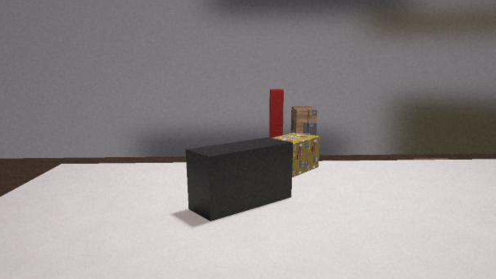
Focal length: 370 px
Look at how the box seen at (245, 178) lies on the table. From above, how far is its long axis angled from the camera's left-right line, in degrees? 38°.
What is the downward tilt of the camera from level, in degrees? 11°.
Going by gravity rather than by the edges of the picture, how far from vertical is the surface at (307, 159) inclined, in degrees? 0°.
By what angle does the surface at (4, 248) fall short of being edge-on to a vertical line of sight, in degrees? 90°.
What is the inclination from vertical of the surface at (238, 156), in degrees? 1°.
